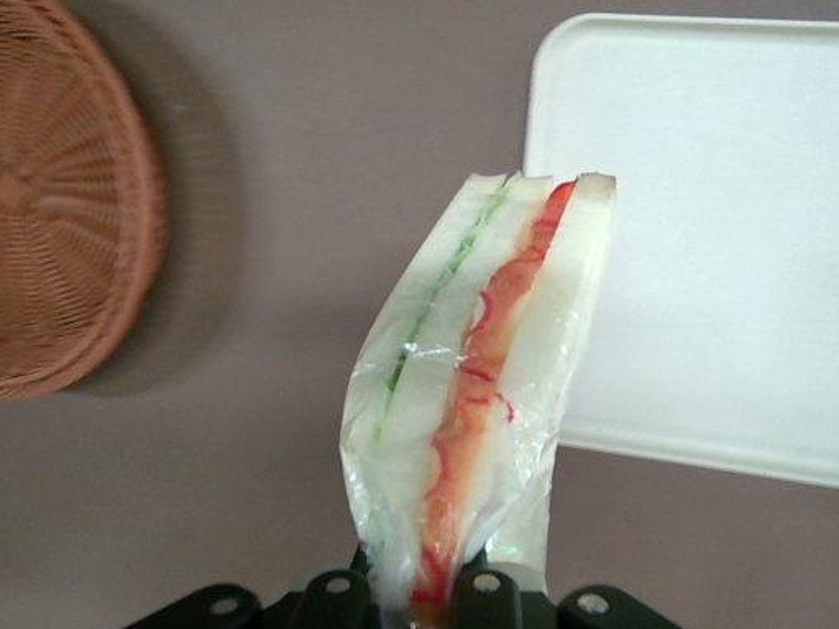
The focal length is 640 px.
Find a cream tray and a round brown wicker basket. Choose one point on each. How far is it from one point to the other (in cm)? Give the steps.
Cream tray: pixel (803, 222), depth ≈ 37.5 cm
Round brown wicker basket: pixel (40, 206), depth ≈ 46.9 cm
Gap across the image ≈ 51.8 cm
Depth gap = 46.9 - 37.5 = 9.4 cm
Distance = √(gap across the image² + depth gap²) = √(51.8² + 9.4²) = 52.6 cm
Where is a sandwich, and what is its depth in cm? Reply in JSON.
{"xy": [475, 371], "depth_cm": 14.0}
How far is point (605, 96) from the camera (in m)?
0.38
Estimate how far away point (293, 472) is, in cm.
48.6
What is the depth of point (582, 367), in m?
0.42
